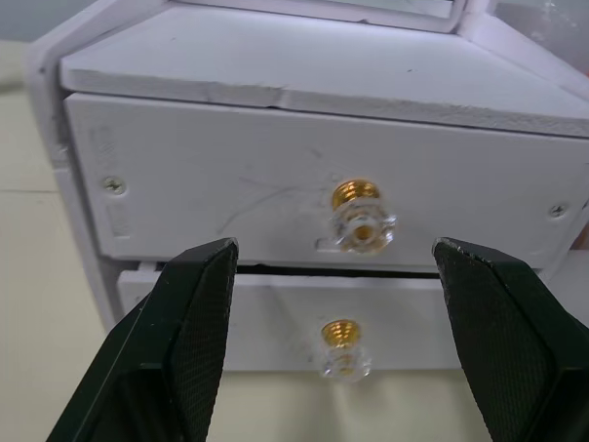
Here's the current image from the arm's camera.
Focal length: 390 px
| distance between the surface at (246,179) and the surface at (442,270) | 0.057 m |
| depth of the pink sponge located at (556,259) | no pink sponge visible |
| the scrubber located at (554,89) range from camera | not in frame |
| camera range to the drawer knobs located at (361,215) | 0.104 m |
